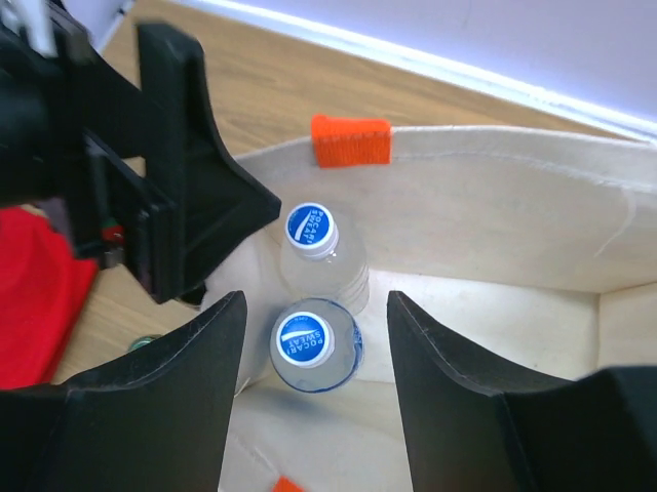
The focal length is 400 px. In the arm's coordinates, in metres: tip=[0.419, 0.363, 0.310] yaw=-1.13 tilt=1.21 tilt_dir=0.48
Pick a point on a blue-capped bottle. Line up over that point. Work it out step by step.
Blue-capped bottle: pixel (315, 349)
Where the gripper would land: (335, 330)
Offset right in the image ≈ -0.010 m
Offset up in the image ≈ -0.010 m
Image right, in the arm's axes = (cos(yaw), sin(yaw)) = (cos(-1.13), sin(-1.13)) = (0.427, -0.904)
Image up, in the arm's axes = (-sin(yaw), cos(yaw)) = (0.904, 0.427)
Move = offset right × image right + offset up × image up = -0.010 × (0.427, -0.904) + (-0.010) × (0.904, 0.427) = (-0.013, 0.005) m
Target = tip + move = (0.419, 0.363) + (-0.013, 0.005) = (0.406, 0.368) m
Distance to move = √((-0.013)² + 0.005²) = 0.014 m
Lined up already (within 0.02 m)? 0.014 < 0.02, so yes
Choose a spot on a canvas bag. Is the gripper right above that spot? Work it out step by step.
Canvas bag: pixel (513, 205)
Where the gripper would land: (335, 330)
Offset right in the image ≈ 0.114 m
Offset up in the image ≈ 0.079 m
Image right, in the arm's axes = (cos(yaw), sin(yaw)) = (cos(-1.13), sin(-1.13)) = (0.427, -0.904)
Image up, in the arm's axes = (-sin(yaw), cos(yaw)) = (0.904, 0.427)
Move = offset right × image right + offset up × image up = 0.114 × (0.427, -0.904) + 0.079 × (0.904, 0.427) = (0.120, -0.069) m
Target = tip + move = (0.419, 0.363) + (0.120, -0.069) = (0.539, 0.294) m
Distance to move = √(0.120² + (-0.069)²) = 0.138 m
Lined up (within 0.02 m)? 0.138 ≥ 0.02, so no
